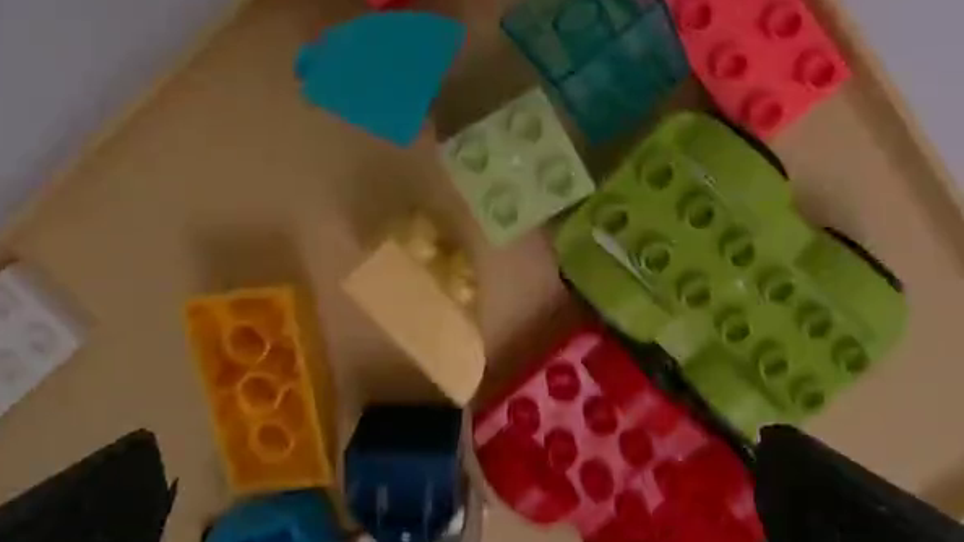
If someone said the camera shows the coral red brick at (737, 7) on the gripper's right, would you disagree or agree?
agree
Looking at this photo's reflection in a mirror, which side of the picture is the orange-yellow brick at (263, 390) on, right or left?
right
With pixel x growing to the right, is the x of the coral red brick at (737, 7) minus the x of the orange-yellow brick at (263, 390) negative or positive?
positive
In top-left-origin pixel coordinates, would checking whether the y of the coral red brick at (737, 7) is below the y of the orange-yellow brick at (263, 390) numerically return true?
yes
